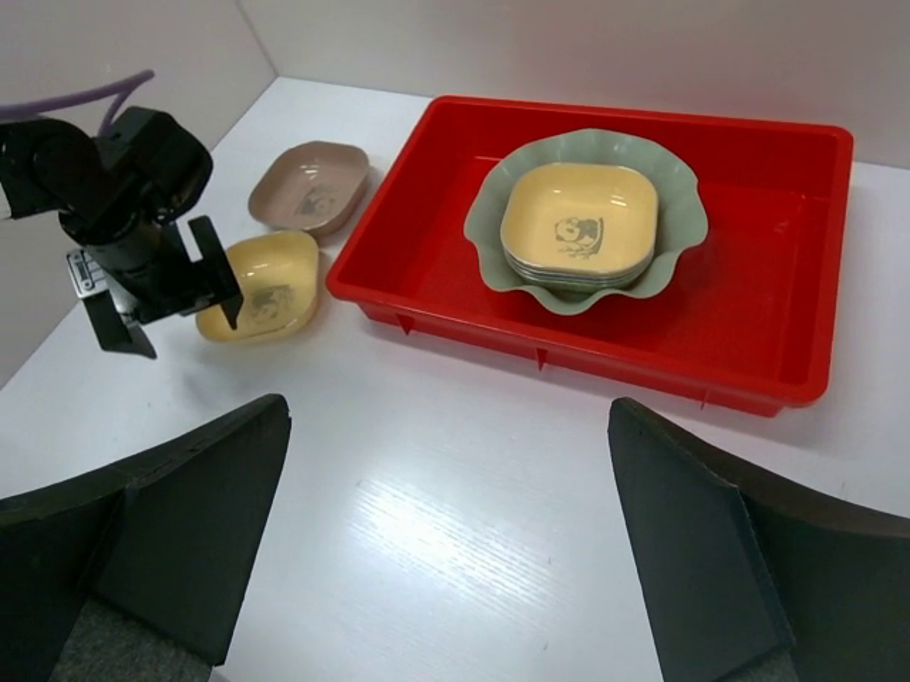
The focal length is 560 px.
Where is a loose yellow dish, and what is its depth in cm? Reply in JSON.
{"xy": [272, 272], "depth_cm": 66.7}
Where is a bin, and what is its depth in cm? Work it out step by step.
Location: (768, 320)
Endpoints: (357, 225), (839, 276)
Size in the image = √((839 − 357)² + (276 − 225)²) = 485 px
Actual size ≈ 43.2 cm
Distance from the camera = focal length × actual size / size in the image = 560 × 43.2 / 485 = 49.9 cm
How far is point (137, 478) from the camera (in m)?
0.088
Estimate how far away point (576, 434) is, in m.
0.492
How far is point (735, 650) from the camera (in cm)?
7.8
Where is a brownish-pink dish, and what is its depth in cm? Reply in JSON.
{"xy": [306, 186], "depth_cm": 73.4}
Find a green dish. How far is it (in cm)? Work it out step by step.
Location: (491, 235)
Endpoints: (474, 245), (697, 194)
Size in the image = √((697 − 474)² + (245 − 194)²) = 229 px
Actual size ≈ 21.4 cm
Distance from the camera = focal length × actual size / size in the image = 560 × 21.4 / 229 = 52.3 cm
